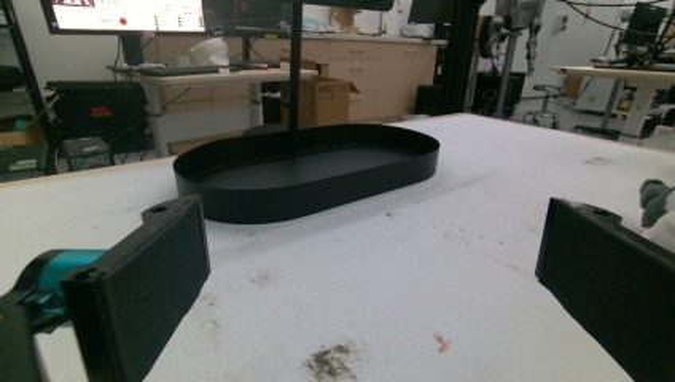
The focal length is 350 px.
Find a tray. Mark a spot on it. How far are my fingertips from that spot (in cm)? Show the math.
Where the fingertips would meet: pixel (367, 214), depth ≈ 11.4 cm
Tray: pixel (308, 171), depth ≈ 38.6 cm
Ahead = object depth - fingertip depth = 38.6 - 11.4 = 27.2 cm
Right of the fingertips ≈ -4.3 cm
Down from the fingertips ≈ -3.0 cm
Total distance = √(ahead² + right² + down²) = √(27.2² + (-4.3)² + (-3.0)²) = 27.7 cm
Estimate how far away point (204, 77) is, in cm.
131.5
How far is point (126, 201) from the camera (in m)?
0.31
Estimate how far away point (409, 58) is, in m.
3.19
